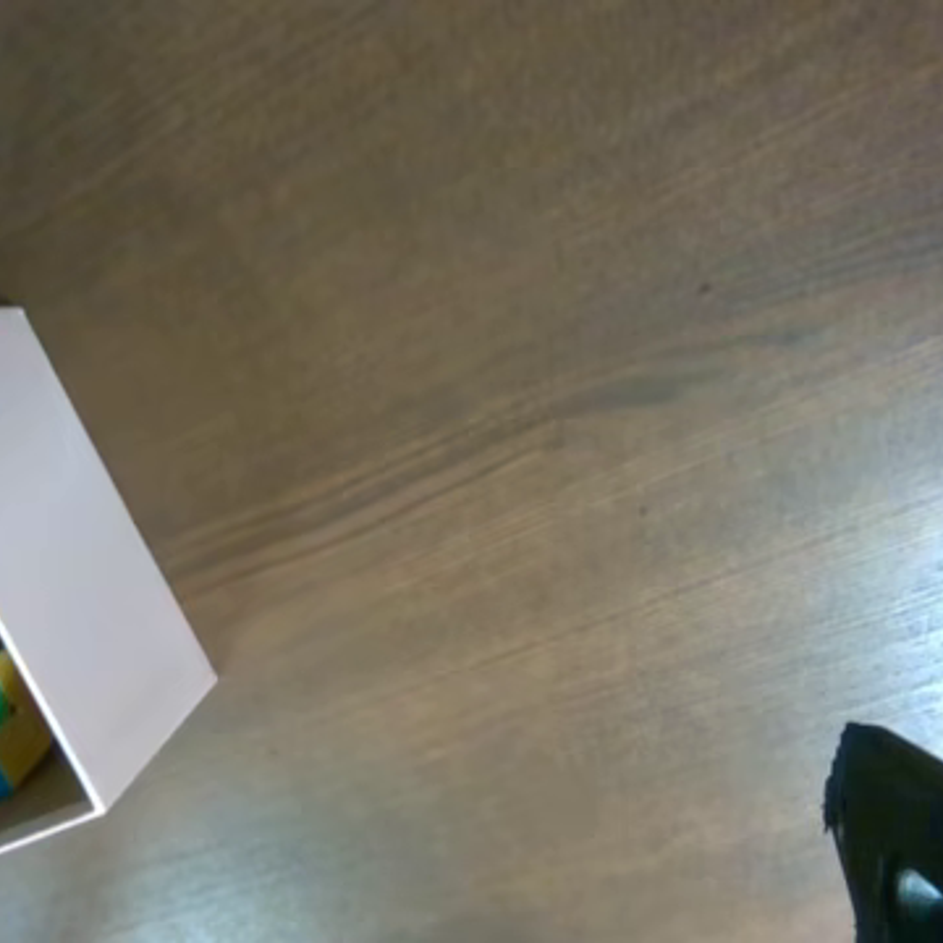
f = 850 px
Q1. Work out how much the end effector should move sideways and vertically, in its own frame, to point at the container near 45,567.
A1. 4.8 inches left, 3.6 inches down.

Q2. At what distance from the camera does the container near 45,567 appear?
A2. 12.2 inches.

